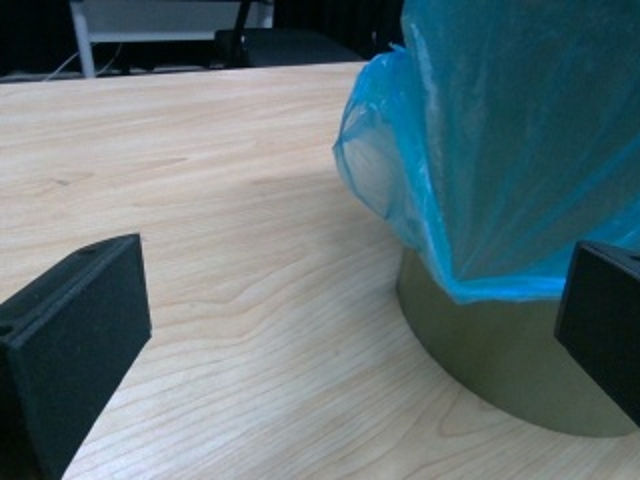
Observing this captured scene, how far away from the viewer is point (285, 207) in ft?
1.057

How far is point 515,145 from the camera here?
12.5cm

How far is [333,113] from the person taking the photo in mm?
474

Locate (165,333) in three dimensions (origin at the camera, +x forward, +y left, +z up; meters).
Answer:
(0.221, 0.080, -0.048)

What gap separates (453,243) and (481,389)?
0.113 m

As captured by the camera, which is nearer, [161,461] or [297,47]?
[161,461]

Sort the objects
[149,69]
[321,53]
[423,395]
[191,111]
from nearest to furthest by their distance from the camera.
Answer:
[423,395], [191,111], [321,53], [149,69]

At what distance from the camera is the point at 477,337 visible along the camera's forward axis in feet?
0.663

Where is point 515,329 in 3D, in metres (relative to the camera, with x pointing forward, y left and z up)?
(0.186, -0.083, -0.038)

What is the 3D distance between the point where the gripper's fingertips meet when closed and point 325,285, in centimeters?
15.2

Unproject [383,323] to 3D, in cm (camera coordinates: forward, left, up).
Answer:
(24.7, -3.6, -4.7)

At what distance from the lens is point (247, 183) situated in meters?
0.341

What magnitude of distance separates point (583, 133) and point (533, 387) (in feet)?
0.422

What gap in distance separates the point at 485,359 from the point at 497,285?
0.094 meters

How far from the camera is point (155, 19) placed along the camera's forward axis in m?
1.695

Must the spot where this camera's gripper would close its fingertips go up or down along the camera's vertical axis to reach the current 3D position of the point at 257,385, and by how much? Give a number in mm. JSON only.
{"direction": "down", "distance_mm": 61}

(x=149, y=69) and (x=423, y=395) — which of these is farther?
(x=149, y=69)

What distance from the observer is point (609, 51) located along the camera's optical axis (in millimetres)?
107

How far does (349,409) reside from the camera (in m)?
0.203

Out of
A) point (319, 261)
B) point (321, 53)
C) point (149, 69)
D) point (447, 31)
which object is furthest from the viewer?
point (149, 69)

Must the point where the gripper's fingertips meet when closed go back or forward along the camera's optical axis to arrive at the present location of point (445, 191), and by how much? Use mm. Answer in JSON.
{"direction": "forward", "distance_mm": 26}

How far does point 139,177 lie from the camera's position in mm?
326

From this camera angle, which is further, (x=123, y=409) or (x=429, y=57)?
(x=123, y=409)

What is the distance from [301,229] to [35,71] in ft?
6.925

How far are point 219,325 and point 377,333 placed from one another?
86 millimetres

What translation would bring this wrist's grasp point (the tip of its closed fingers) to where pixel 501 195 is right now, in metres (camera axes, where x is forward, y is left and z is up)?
(0.015, -0.046, 0.021)

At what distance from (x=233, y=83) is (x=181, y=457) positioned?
1.407 feet
